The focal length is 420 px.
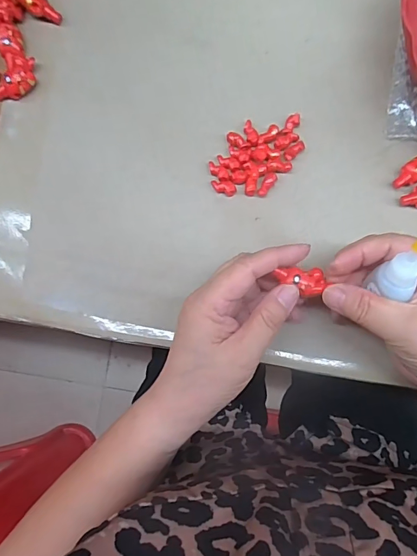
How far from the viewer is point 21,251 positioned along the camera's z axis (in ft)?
1.058

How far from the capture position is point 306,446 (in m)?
0.377

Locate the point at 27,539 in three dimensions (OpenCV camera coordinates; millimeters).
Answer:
(-118, 173, 266)

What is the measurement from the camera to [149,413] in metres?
0.267

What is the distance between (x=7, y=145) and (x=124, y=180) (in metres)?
0.090

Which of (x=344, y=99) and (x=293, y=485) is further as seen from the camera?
(x=344, y=99)

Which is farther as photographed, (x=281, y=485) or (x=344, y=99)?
(x=344, y=99)

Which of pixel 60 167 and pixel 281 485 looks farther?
pixel 60 167

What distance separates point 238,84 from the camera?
1.113 ft

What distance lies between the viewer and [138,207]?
1.064 ft

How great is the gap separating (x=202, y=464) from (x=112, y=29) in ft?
1.238

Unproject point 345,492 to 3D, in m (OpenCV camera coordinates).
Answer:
(0.073, 0.115, 0.208)

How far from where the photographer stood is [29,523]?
274 mm

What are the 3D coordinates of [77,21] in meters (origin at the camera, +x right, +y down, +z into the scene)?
(-0.095, -0.186, 0.351)

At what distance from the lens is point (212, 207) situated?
323 millimetres

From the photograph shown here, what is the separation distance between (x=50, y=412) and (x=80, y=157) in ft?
2.951

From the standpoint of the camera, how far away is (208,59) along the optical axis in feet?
1.124

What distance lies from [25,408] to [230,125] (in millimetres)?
974

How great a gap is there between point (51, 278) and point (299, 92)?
230 mm

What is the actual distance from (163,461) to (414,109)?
31.1cm

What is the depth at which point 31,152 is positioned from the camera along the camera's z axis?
33.5 centimetres
